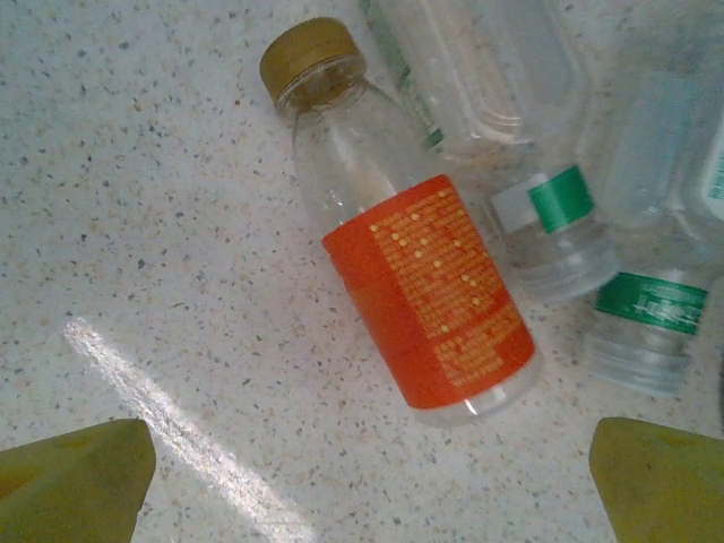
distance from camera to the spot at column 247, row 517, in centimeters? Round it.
21 cm or so.
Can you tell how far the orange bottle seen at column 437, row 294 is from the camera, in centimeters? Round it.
15 cm.
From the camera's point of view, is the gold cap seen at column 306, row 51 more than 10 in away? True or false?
False.
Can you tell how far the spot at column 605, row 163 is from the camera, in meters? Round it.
The spot at column 605, row 163 sits about 0.22 m away.
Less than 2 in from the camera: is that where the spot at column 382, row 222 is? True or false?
False.
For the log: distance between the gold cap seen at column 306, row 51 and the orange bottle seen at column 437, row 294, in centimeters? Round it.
It comes to 10 cm.
